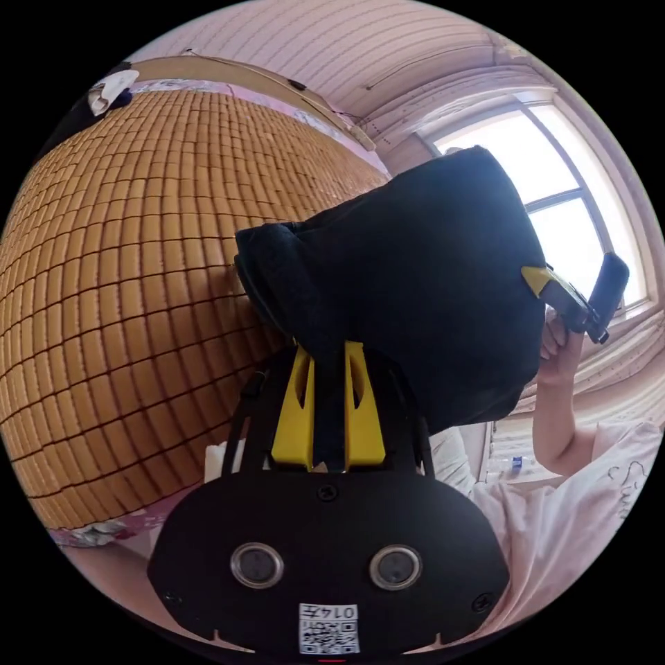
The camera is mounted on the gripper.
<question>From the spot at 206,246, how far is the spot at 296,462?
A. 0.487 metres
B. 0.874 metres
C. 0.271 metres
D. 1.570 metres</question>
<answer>C. 0.271 metres</answer>
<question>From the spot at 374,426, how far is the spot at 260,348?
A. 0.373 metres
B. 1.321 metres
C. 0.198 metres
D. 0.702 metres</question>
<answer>C. 0.198 metres</answer>
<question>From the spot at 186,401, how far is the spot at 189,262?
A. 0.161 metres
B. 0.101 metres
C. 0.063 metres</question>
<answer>A. 0.161 metres</answer>
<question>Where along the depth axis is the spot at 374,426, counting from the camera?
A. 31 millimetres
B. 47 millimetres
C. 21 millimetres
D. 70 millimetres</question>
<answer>D. 70 millimetres</answer>
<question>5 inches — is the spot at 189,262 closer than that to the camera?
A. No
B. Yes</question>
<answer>A. No</answer>
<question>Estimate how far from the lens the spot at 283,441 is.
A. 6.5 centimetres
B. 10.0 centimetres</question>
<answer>A. 6.5 centimetres</answer>
